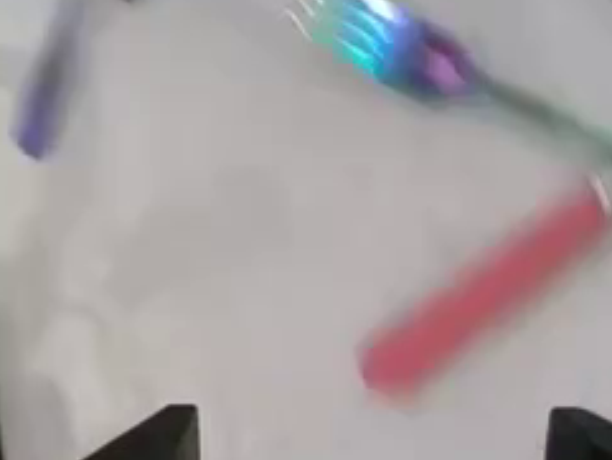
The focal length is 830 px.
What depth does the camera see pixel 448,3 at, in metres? 0.301 m
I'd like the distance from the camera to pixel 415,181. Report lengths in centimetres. 29.4 cm
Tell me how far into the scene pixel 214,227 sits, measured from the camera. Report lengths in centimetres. 33.6 cm
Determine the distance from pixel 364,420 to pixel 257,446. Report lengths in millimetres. 47 mm
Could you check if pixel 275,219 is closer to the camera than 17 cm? no
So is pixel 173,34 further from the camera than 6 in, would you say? yes
